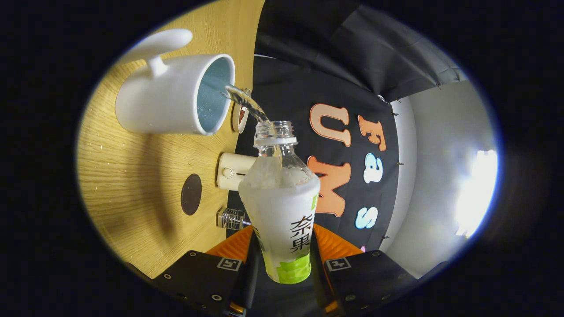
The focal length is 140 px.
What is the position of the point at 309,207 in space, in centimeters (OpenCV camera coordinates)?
(1.5, 3.3, 9.0)

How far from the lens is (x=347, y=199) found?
83.6 centimetres

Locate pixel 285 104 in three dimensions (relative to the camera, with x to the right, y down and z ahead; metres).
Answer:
(-0.003, -0.404, 0.786)

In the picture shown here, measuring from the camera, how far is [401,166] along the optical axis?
125.9 cm

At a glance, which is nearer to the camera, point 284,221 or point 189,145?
point 284,221

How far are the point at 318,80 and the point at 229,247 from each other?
3.757ft

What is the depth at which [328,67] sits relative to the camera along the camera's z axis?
81.6cm

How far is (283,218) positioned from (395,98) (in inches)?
70.58

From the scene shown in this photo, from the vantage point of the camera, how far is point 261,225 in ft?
0.31

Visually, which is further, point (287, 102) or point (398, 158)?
point (398, 158)

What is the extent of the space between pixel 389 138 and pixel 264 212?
4.776 feet

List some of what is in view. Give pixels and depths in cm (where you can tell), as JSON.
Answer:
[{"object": "white mug", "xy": [176, 94]}, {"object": "wooden table", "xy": [131, 176]}, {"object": "clear plastic bottle", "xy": [282, 197]}, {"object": "round patterned disc", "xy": [242, 116]}, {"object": "dark round coaster", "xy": [191, 194], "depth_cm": 22.4}, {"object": "round button", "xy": [229, 171], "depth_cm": 39.0}]

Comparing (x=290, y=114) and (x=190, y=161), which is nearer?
(x=190, y=161)

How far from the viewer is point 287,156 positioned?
0.317 feet

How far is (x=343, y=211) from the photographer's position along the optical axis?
822 mm

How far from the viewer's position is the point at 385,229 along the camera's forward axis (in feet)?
3.35

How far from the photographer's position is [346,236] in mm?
828

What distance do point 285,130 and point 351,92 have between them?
1215 millimetres
